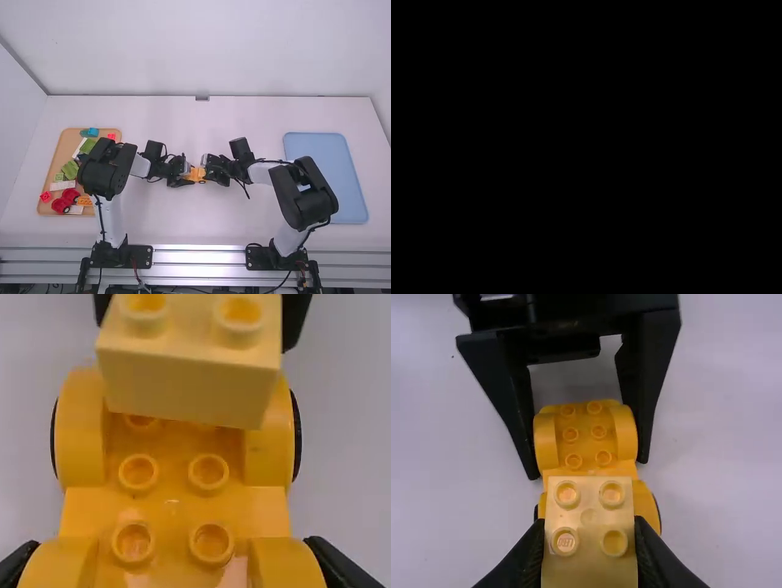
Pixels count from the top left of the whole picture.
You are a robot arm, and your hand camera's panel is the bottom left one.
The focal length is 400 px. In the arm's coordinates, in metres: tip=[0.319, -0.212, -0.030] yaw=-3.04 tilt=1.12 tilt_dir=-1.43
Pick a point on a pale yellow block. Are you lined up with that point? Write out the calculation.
Pale yellow block: pixel (189, 377)
Spot straight below the gripper: (177, 562)
Gap right in the image ≈ 0.006 m
Gap up in the image ≈ 0.018 m
Image right, in the arm's axes = (cos(yaw), sin(yaw)) = (cos(-3.04), sin(-3.04)) = (-0.995, -0.101)
Image up, in the arm's axes = (-sin(yaw), cos(yaw)) = (0.101, -0.995)
Move = gap right · image right + gap up · image up = 0.006 · (-0.995, -0.101) + 0.018 · (0.101, -0.995) = (-0.004, -0.019) m
Goal = tip + move = (0.319, -0.212) + (-0.004, -0.019) = (0.315, -0.231) m
Length of the move = √((-0.004)² + (-0.019)²) = 0.019 m
Lined up (within 0.02 m)? 0.019 < 0.02, so yes
